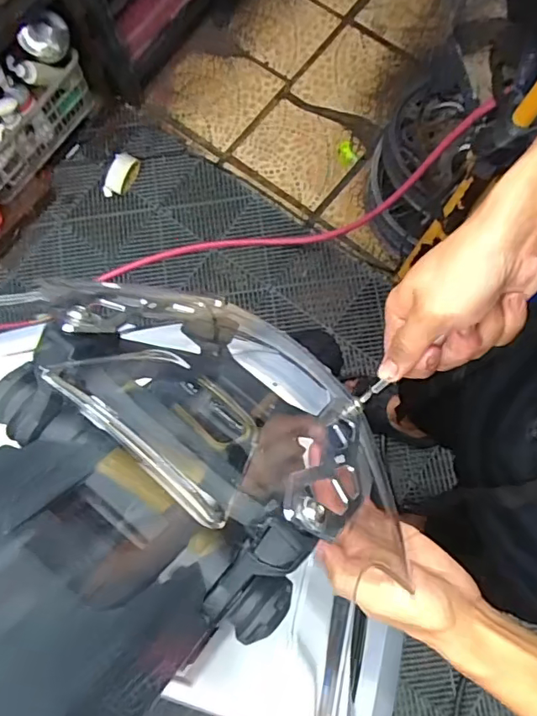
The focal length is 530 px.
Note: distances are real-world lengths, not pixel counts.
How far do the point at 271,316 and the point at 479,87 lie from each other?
75.9cm

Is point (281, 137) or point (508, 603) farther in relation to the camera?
point (281, 137)

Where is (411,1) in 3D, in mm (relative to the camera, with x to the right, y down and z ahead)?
(416, -1036, 1670)

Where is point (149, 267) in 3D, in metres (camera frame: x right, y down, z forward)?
(-0.326, -0.240, 1.451)

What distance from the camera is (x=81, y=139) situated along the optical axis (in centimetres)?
152.3

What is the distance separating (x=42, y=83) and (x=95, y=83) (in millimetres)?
201

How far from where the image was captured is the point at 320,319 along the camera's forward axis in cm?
141.8

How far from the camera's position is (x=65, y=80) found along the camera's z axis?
1.403 m

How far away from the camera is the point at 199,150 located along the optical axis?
1.550 m

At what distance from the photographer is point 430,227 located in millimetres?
1155

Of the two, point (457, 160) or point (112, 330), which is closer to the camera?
point (112, 330)

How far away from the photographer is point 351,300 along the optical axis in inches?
56.43

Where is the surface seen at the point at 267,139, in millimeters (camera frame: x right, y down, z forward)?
(-5, -620, 1578)

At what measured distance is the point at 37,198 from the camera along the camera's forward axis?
1463 mm

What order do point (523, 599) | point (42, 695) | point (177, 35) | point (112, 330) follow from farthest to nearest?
1. point (177, 35)
2. point (523, 599)
3. point (112, 330)
4. point (42, 695)

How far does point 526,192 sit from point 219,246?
1.185m

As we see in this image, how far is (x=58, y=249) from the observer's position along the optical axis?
4.762ft

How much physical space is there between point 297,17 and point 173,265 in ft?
2.859

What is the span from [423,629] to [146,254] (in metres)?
1.302

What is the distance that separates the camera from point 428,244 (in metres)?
1.199

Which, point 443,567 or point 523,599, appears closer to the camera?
point 443,567

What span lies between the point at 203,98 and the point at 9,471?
1564mm

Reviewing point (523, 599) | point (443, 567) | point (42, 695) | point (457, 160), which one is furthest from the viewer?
point (457, 160)
